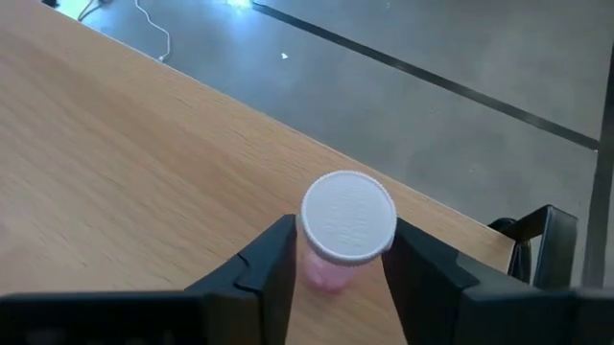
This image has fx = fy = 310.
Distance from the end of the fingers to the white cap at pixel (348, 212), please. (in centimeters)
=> approximately 2.5cm
